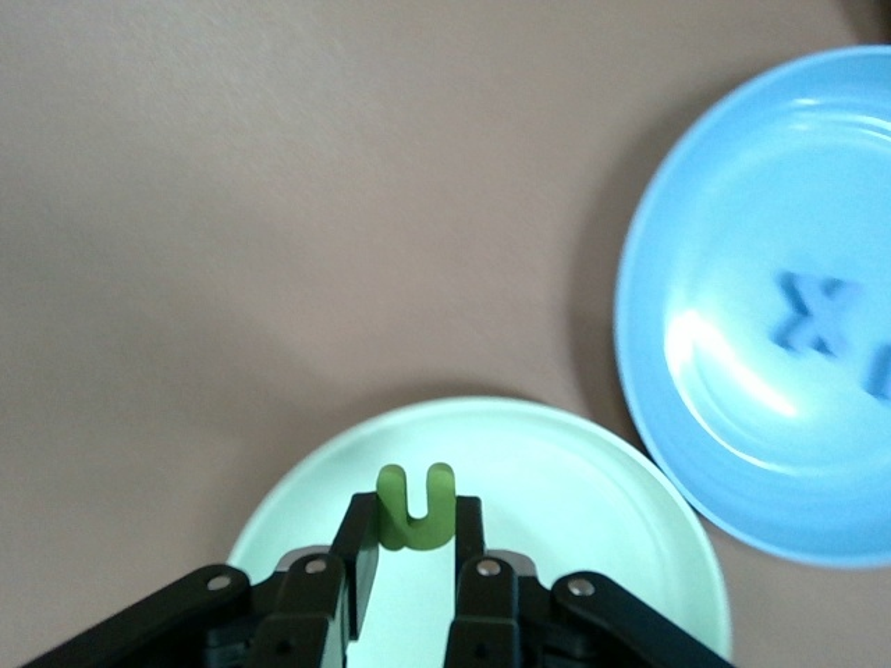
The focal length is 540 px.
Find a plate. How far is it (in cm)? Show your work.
Pixel: (753, 298)
Opposite edges: (753, 81), (753, 544)
Span in the image = 544 − 81 = 463 px
Actual span ≈ 17.5 cm
Distance = focal length × actual span ÷ span in the image = 540 × 17.5 ÷ 463 = 20.4 cm
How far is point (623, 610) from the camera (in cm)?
10.3
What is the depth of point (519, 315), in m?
0.22
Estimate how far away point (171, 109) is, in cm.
20.4
